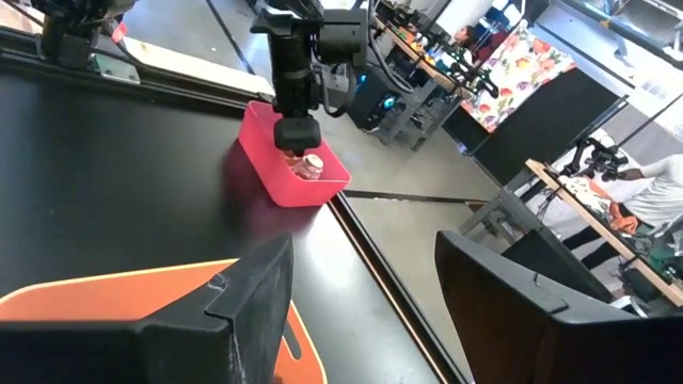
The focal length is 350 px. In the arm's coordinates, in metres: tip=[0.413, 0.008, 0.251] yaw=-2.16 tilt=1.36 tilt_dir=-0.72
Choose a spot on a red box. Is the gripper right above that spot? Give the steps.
Red box: at (292, 191)
Where the gripper would land: below the image
Error right in the image ≈ 0.042 m
Error up in the image ≈ 0.346 m
Image right, in the arm's axes = (cos(yaw), sin(yaw)) = (cos(-2.16), sin(-2.16)) = (-0.556, -0.831)
Image up, in the arm's axes = (-sin(yaw), cos(yaw)) = (0.831, -0.556)
Move = error right * image right + error up * image up = 0.042 * (-0.556, -0.831) + 0.346 * (0.831, -0.556) = (0.264, -0.227) m
Target = tip + move = (0.413, 0.008) + (0.264, -0.227) = (0.677, -0.219) m
Length of the move = sqrt(0.264^2 + (-0.227)^2) = 0.348 m
Lined up (within 0.02 m)? 0.348 >= 0.02, so no
